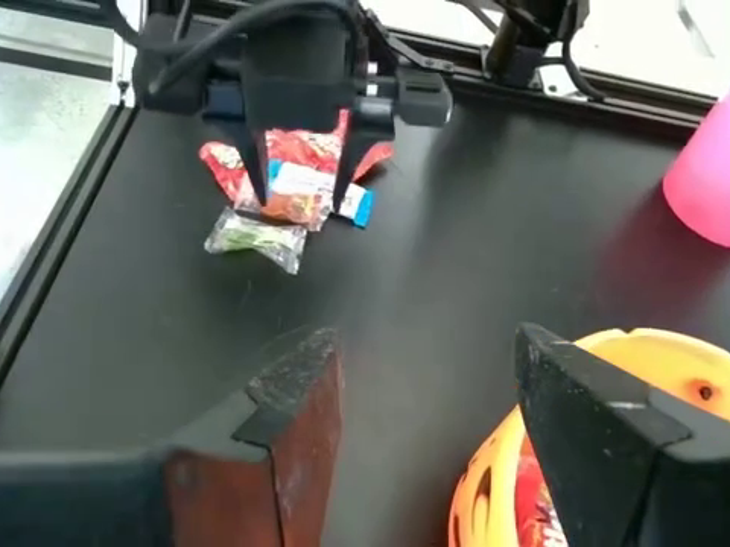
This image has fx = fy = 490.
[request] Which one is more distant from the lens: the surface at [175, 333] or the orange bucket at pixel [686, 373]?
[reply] surface at [175, 333]
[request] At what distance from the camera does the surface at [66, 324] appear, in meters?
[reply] 0.330
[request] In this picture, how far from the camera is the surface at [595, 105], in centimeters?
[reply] 52.9
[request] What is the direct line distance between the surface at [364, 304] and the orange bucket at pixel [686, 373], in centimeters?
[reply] 20.8
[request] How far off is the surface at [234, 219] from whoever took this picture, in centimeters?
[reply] 38.5
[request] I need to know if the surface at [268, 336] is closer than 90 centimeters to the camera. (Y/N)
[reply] Y
